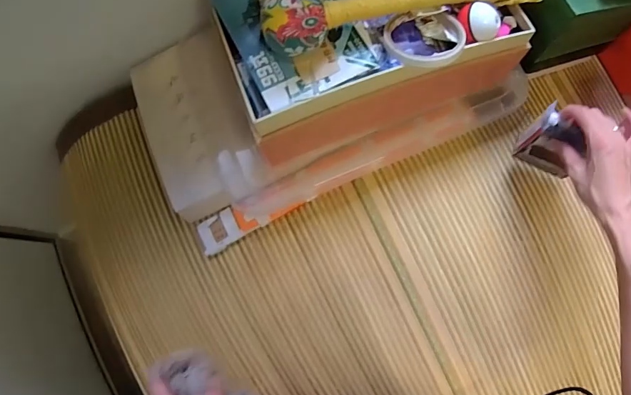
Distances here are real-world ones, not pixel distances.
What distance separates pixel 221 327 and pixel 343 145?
300 millimetres

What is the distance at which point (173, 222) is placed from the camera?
1.958 ft

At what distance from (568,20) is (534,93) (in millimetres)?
215

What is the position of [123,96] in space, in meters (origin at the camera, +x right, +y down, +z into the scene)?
(-0.300, -0.162, 0.625)

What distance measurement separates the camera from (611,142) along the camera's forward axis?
369 mm

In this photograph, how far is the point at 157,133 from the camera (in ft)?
1.943

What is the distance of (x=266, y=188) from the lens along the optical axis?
0.582 meters

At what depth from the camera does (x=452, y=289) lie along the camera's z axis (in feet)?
1.865

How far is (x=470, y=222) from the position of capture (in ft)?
1.904

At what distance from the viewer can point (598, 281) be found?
54.4 centimetres

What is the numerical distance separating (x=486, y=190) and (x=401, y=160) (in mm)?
128

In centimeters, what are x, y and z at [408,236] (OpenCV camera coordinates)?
(12.6, 5.2, 58.6)

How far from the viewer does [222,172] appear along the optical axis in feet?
1.871

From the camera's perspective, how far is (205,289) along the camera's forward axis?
1.925 feet

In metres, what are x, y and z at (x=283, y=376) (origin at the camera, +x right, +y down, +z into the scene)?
(-0.051, 0.248, 0.583)
